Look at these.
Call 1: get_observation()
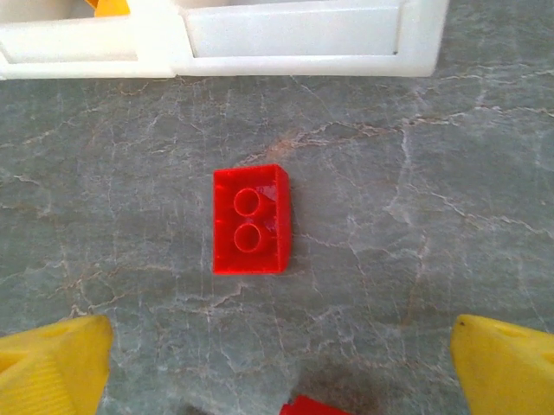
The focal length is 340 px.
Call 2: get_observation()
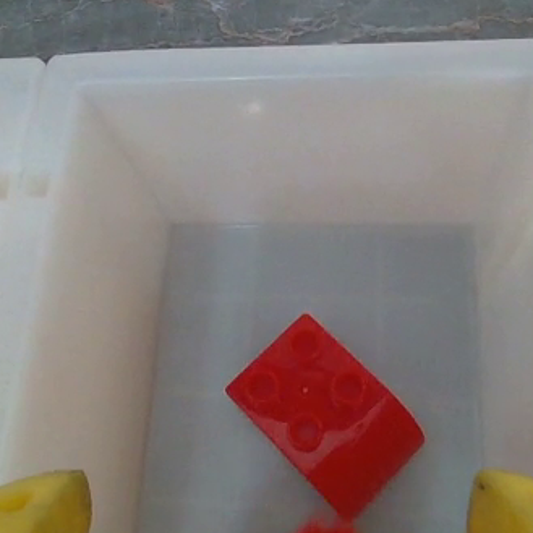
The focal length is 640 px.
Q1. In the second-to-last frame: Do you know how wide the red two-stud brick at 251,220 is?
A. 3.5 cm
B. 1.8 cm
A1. A.

